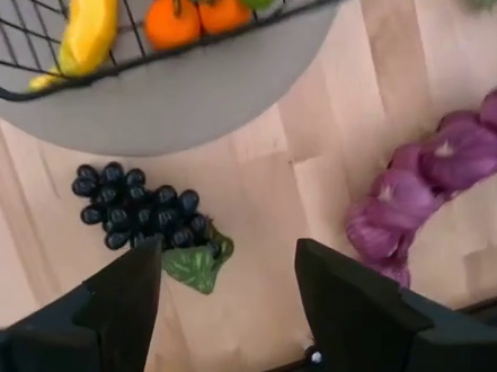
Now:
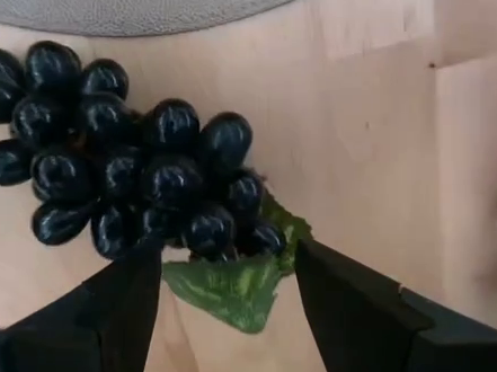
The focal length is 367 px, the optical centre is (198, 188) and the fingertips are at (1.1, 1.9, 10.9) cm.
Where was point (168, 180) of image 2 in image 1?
[164, 217]
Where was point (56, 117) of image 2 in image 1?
[117, 193]
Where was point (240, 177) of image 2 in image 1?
[196, 216]
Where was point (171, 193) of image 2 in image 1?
[165, 223]
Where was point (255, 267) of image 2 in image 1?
[202, 252]
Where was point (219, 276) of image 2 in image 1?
[186, 256]
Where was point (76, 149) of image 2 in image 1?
[124, 206]
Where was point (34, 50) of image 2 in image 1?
[108, 166]
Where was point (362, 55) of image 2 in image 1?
[255, 159]
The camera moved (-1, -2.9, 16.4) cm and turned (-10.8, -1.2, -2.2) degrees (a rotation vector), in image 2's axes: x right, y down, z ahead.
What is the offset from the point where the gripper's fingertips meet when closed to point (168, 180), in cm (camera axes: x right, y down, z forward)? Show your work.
Same point in image 1: (164, 217)
Lens distortion: small
Without the rotation = (164, 217) rotated by (10.8, 1.2, 2.2) degrees = (172, 146)
Parallax in y = 146 - 180 = -34 px
Pixels from centre = 146 - 188 = -42 px
Depth = (focal length * move down - pixels from centre * move ahead) / parallax = (367 * (-2.9) - (-42) * 16.4) / (-34) = (-1064.3 - (-688.8)) / (-34) = -375.5 / (-34) = 11.0 cm
Right of the camera = (x - centre x) * depth / focal length = (168 - 198) * 11.0 / 367 = -0.9 cm
Down from the camera = (y - centre y) * depth / focal length = (180 - 188) * 11.0 / 367 = -0.2 cm
Offset = (right, down, depth) - fingertips = (-0.9, -0.2, 11.0) - (1.1, 1.9, 10.9) = (-2.0, -2.1, 0.1) cm
Would the fingertips close on that exact spot? no
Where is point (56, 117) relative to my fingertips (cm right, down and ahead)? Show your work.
Same point in image 1: (117, 193)
Lens distortion: small
Without the rotation = (117, 193) rotated by (10.8, 1.2, 2.2) degrees = (125, 120)
Parallax in x = 125 - 56 = 69 px
Pixels from centre = 125 - 198 = -73 px
Depth = (focal length * move right - pixels from centre * move ahead) / parallax = (367 * (-1) - (-73) * 16.4) / 69 = (-367 - (-1197.2)) / 69 = 830.2 / 69 = 12.0 cm
Right of the camera = (x - centre x) * depth / focal length = (56 - 198) * 12.0 / 367 = -4.6 cm
Down from the camera = (y - centre y) * depth / focal length = (117 - 188) * 12.0 / 367 = -2.3 cm
Offset = (right, down, depth) - fingertips = (-4.6, -2.3, 12.0) - (1.1, 1.9, 10.9) = (-5.7, -4.2, 1.1) cm
Would the fingertips close on that exact spot? no
